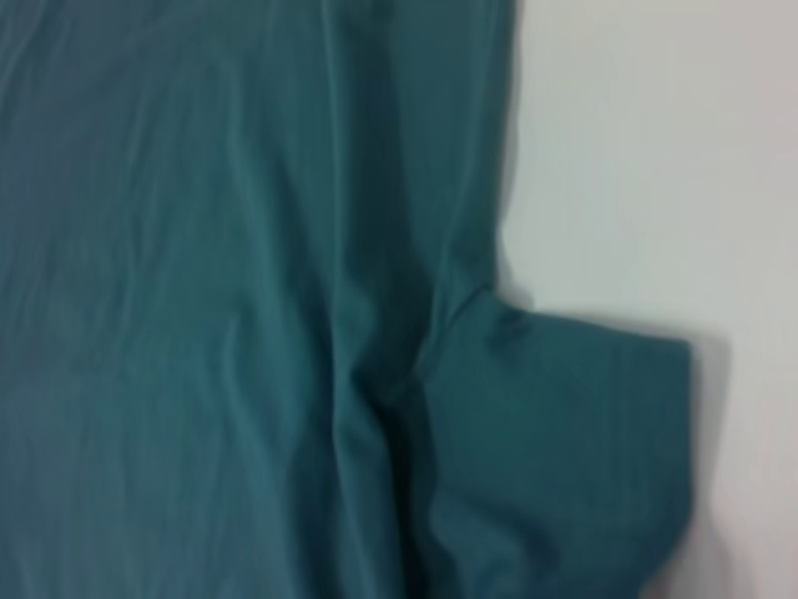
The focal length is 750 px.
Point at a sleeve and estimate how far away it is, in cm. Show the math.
Location: (552, 427)
Edge pixels: (417, 444), (688, 444)
Span in pixels = 688 - 417 = 271 px
Actual span ≈ 9.1 cm
Distance from the camera = focal length * actual span / span in pixels = 750 * 9.1 / 271 = 25.2 cm
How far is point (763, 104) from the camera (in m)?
0.237
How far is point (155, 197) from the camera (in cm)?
41.4
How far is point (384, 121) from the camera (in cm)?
32.2
